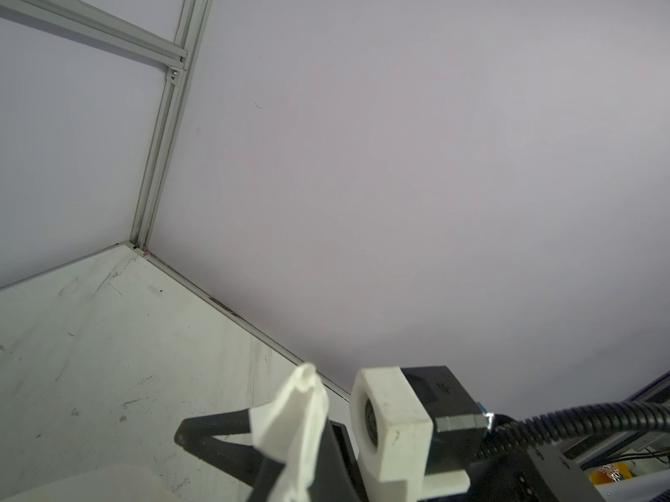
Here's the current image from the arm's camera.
Prompt: Which is the far one, point (444, 96) or point (100, 425)?
Response: point (444, 96)

Prompt: Let me know whether point (24, 59) is farther from the camera than 20 cm. (Y/N)
Response: Y

Prompt: How far into the scene is point (630, 172), counting from the camera? I need it in centimetres.
Response: about 46 cm

Prompt: Camera-to-point (76, 150) range? I need it in centimetres.
Response: about 40 cm

